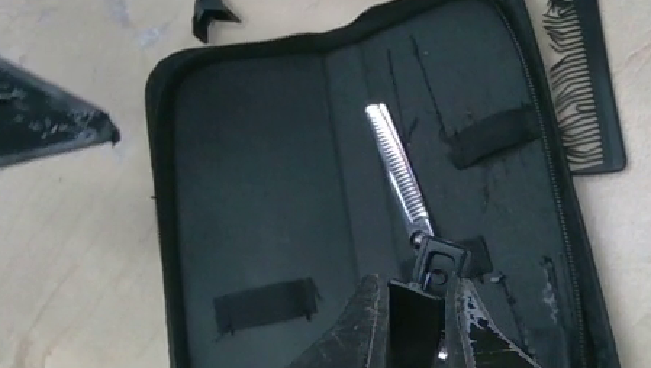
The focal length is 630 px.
quick q: the hair clip near (416, 294) farther from cam than pixel (428, 36)? Yes or no? Answer: No
quick q: pixel (168, 289) farther from cam than pixel (506, 134)? Yes or no? Answer: Yes
quick q: pixel (241, 16) farther from cam than the black comb near (573, 19)? Yes or no? Answer: Yes
quick q: pixel (396, 218) farther from cam than pixel (598, 268)? Yes or no? Answer: Yes
So how far away from us is pixel (81, 365) in this picture? Answer: About 38.8 centimeters.
Say how far the hair clip near (416, 294) is from pixel (598, 268). Answer: They're about 14.8 centimeters apart.
Estimate the real-world distance between pixel (241, 16) and the black comb near (573, 19). Answer: Straight line: 18.9 centimeters.
